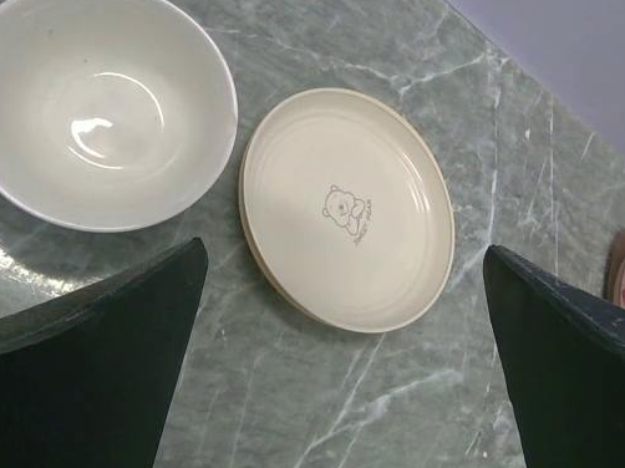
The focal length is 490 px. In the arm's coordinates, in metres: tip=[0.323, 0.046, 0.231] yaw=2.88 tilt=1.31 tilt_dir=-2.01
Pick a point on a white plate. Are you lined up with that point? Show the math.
White plate: at (345, 199)
Spot straight below the gripper: (171, 322)
Gap right in the picture ≈ 0.119 m
Gap up in the picture ≈ 0.106 m
Picture right, in the arm's axes = (cos(yaw), sin(yaw)) = (cos(2.88), sin(2.88)) = (-0.966, 0.259)
Picture up, in the arm's axes = (-sin(yaw), cos(yaw)) = (-0.259, -0.966)
Move = gap right * picture right + gap up * picture up = 0.119 * (-0.966, 0.259) + 0.106 * (-0.259, -0.966) = (-0.142, -0.072) m
Goal = tip + move = (0.323, 0.046) + (-0.142, -0.072) = (0.181, -0.026) m
Distance to move = sqrt((-0.142)^2 + (-0.072)^2) = 0.159 m
Lined up (within 0.02 m)? 0.159 >= 0.02, so no
